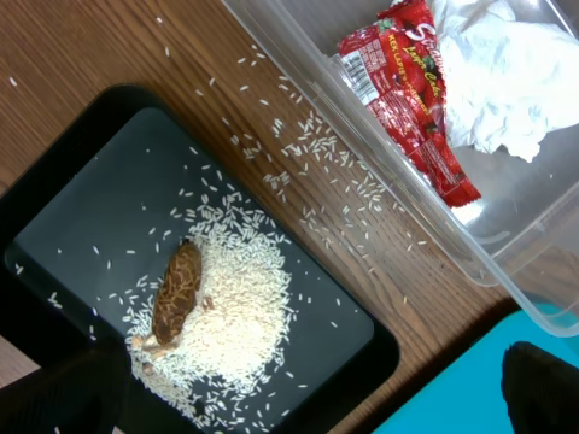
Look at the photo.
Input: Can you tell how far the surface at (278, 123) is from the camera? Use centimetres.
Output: 28.8
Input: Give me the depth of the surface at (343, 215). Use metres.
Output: 0.299
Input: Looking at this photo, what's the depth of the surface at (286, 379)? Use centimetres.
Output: 31.9
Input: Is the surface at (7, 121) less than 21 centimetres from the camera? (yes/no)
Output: no
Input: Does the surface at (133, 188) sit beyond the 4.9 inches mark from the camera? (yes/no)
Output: yes
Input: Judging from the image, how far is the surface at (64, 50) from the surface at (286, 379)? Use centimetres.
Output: 29.2
